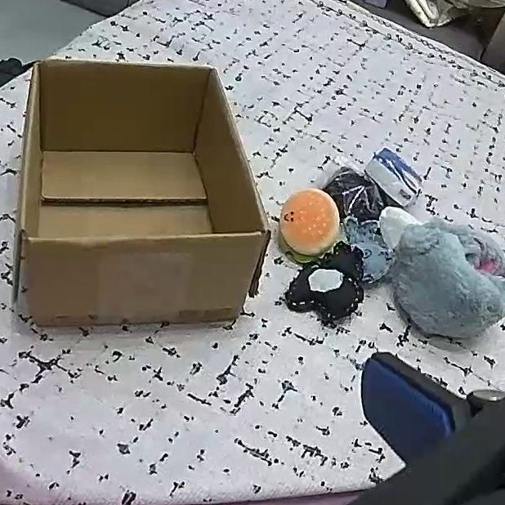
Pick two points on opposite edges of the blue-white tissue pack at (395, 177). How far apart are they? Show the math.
Physical size ≈ 5.3 cm
Opposite edges: (374, 156), (416, 198)
Size in the image = √((416 - 374)² + (198 - 156)²) = 59 px
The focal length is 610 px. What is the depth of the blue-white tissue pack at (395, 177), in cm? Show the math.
Distance from the camera = focal length · physical size / size in the image = 610 · 5.3 / 59 = 54.8 cm
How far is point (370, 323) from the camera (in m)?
0.440
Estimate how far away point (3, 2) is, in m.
1.725
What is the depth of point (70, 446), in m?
0.348
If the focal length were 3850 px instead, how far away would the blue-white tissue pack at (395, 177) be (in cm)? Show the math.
Distance from the camera = focal length · physical size / size in the image = 3850 · 5.3 / 59 = 345.8 cm
